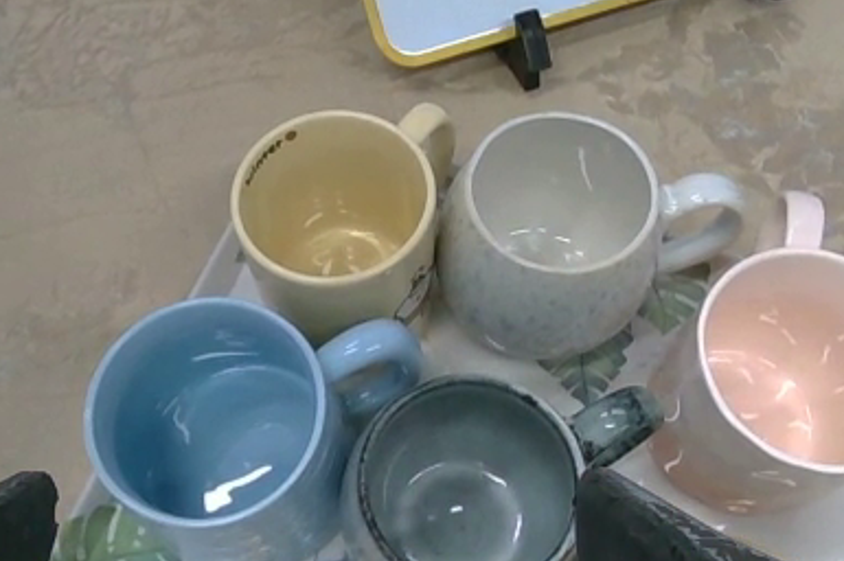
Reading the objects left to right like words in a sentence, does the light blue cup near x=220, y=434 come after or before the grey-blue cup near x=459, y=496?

Before

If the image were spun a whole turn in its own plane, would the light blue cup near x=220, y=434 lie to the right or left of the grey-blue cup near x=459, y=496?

Left

